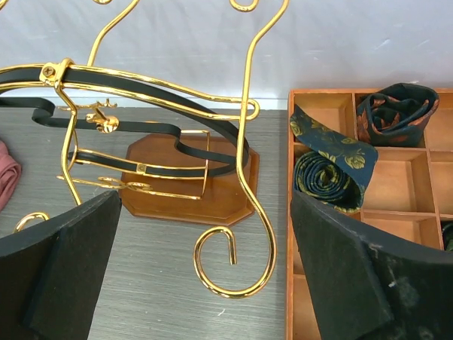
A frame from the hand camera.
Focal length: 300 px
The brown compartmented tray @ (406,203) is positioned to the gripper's right.
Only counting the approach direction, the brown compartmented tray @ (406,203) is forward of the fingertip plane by 12.8 centimetres.
